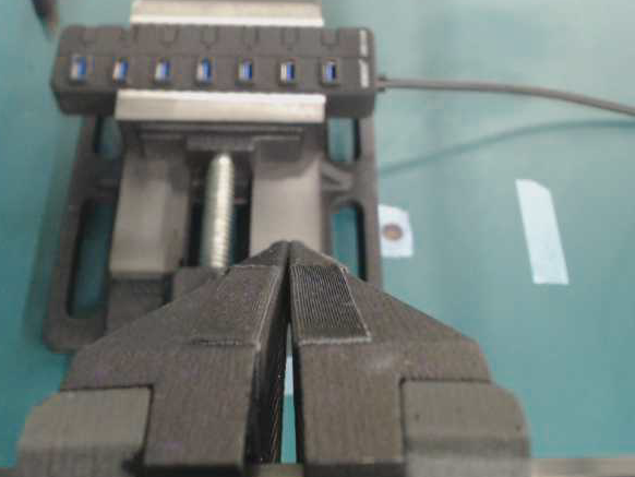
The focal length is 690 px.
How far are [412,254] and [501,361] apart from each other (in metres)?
0.07

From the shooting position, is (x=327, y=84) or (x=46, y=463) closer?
(x=46, y=463)

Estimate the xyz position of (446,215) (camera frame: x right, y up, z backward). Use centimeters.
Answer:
(6.9, 1.2, -36.9)

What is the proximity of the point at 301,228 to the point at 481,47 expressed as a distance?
7.26 inches

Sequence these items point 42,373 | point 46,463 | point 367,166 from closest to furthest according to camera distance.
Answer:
point 46,463
point 42,373
point 367,166

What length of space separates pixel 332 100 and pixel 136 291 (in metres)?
0.13

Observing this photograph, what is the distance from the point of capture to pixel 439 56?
424mm

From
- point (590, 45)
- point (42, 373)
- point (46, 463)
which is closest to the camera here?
point (46, 463)

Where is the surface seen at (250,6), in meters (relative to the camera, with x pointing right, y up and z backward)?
(-0.037, 0.128, -0.379)

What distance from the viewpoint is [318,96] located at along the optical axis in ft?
1.10

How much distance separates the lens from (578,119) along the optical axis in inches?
15.95

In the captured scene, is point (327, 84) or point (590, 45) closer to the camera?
point (327, 84)

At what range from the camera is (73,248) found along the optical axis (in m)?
0.34

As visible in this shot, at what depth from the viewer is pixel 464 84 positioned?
0.38m

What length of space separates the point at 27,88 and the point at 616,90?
34.9 centimetres

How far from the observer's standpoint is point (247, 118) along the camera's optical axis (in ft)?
1.08

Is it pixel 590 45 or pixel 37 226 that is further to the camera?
pixel 590 45

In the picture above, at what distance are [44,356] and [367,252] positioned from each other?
162mm

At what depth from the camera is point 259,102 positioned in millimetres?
334

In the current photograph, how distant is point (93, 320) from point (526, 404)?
8.06 inches

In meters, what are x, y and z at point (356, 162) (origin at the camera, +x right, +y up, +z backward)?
(0.021, 0.041, -0.375)

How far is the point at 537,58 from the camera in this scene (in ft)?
1.40

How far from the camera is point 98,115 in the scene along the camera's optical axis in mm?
351
